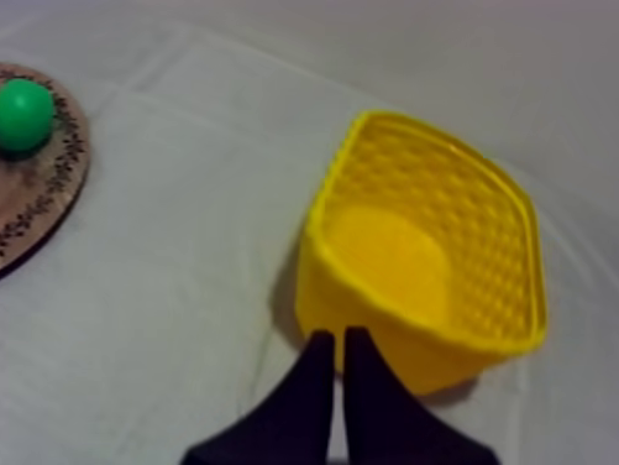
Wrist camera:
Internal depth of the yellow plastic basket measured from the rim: 10.7 cm
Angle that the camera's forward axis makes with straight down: 45 degrees
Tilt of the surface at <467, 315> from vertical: 21 degrees
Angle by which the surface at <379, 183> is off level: 83 degrees
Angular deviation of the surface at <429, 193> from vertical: 8 degrees
